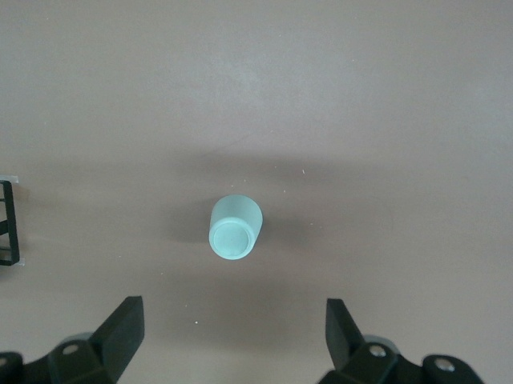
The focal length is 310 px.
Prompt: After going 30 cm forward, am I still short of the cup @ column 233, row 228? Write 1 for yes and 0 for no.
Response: 0

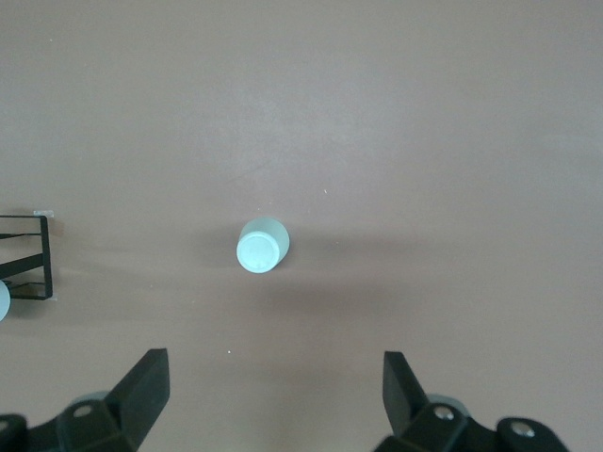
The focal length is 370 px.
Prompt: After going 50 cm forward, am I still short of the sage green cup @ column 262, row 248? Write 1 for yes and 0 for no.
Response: 0

